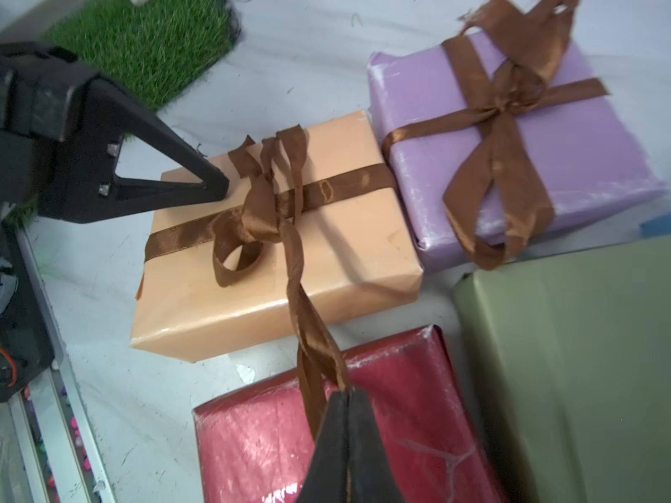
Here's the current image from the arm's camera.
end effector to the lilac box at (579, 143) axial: 4.2 inches
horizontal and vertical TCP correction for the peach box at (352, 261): Right by 0.1 inches, up by 0.4 inches
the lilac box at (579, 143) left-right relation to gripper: Right
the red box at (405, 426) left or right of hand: Right
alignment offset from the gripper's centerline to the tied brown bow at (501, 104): Right by 3.6 inches, up by 3.3 inches
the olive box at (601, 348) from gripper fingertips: 5.4 inches
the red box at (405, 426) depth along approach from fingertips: 0.8 inches
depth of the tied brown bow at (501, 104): 6.6 inches
